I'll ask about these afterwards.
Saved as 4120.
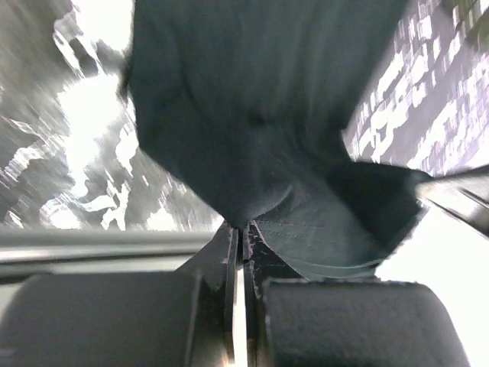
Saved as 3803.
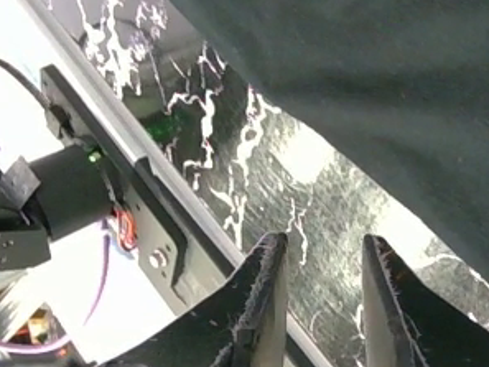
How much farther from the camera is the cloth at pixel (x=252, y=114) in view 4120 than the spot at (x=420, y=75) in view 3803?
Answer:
44 mm
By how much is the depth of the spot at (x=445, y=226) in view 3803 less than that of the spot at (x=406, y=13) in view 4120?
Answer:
47 mm
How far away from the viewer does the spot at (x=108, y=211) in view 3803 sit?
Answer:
513 mm
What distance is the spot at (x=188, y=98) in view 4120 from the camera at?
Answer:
227 mm
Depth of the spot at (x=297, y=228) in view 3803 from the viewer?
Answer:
342 mm
